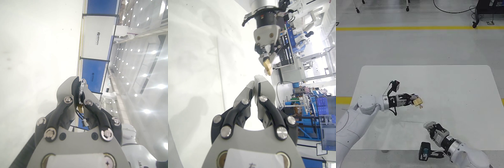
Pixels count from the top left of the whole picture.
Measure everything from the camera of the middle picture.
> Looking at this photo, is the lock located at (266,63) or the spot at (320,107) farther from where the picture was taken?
The spot at (320,107).
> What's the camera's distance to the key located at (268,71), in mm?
228 mm.
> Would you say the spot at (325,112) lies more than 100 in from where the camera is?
Nope.
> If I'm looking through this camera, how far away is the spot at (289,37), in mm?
2330 mm.
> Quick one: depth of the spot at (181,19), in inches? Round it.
7 in.
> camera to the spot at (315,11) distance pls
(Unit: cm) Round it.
415 cm.
